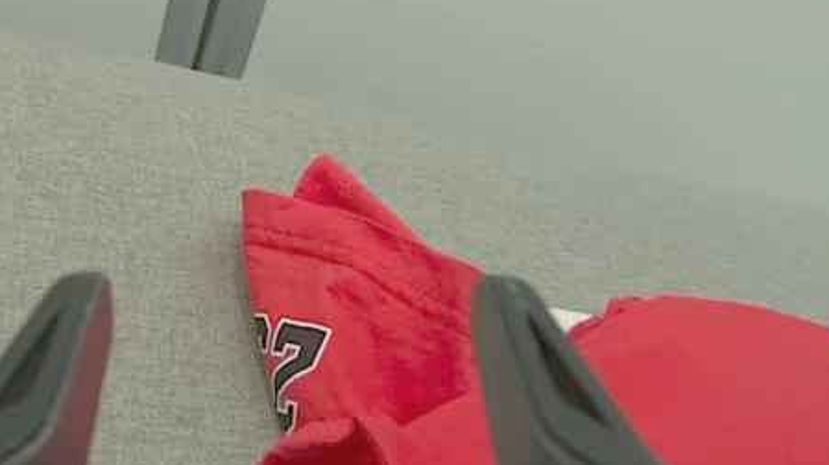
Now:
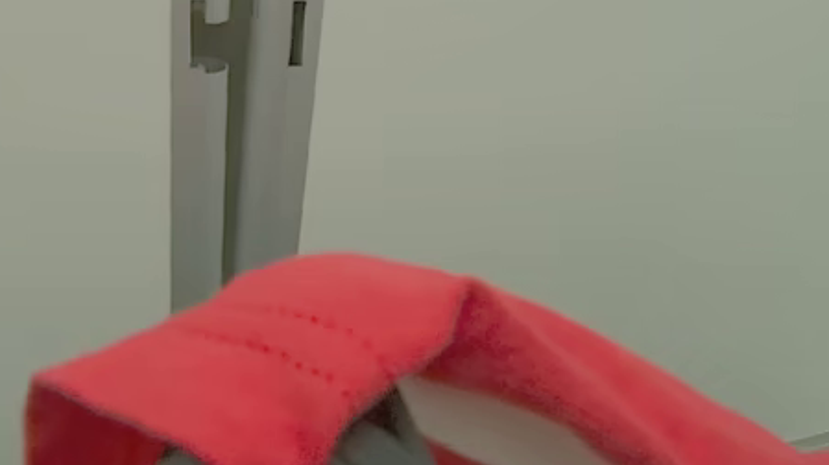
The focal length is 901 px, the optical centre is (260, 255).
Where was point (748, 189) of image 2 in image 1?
[646, 34]
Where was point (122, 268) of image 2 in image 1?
out of view
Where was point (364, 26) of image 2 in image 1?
out of view
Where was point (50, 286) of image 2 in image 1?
out of view
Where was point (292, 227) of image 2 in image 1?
out of view
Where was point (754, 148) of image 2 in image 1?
out of view
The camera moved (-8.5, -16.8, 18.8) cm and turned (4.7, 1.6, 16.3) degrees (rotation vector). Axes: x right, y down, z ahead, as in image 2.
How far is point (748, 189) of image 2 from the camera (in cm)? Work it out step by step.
Match in image 1: (646, 34)
Lens distortion: small
With the camera's turn undone = (646, 34) rotated by (-4.7, -1.6, -16.3) degrees = (545, 20)
Shift in x = 545 - 748 = -203 px
Pixels from centre = 545 - 260 = 285 px
Depth = (focal length * move right - pixels from centre * move ahead) / shift = (901 * (-8.5) - 285 * 18.8) / (-203) = (-7658.5 - 5358) / (-203) = -13016.5 / (-203) = 64.1 cm
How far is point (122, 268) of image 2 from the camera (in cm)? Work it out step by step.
Match in image 1: out of view, so can't triangulate
Depth ~ 49.9 cm
